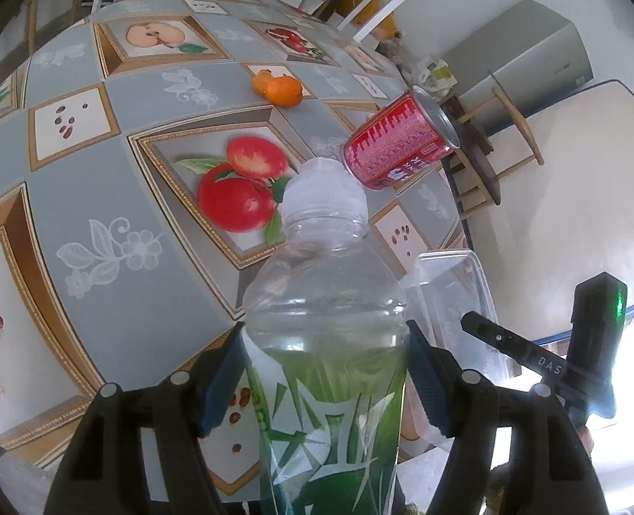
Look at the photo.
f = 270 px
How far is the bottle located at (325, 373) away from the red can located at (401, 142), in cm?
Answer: About 18 cm.
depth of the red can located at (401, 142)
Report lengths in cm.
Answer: Depth: 18 cm.
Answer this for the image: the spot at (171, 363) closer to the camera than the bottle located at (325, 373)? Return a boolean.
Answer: false
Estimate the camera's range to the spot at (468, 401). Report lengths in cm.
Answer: Estimated at 6 cm.
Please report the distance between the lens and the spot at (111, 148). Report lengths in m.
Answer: Looks like 0.12 m.
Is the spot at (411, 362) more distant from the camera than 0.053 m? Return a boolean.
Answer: true
